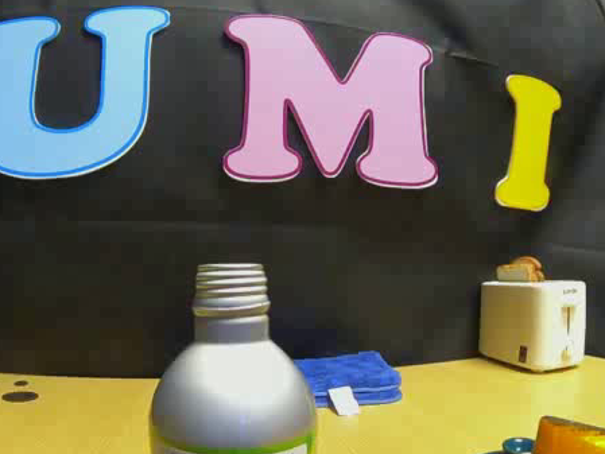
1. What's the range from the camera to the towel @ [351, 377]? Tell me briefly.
The distance between the lens and the towel @ [351, 377] is 52.8cm.
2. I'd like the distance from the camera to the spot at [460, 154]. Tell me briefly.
Along the camera's viewing axis, the spot at [460, 154] is 68.5cm out.
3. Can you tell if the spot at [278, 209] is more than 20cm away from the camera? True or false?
true
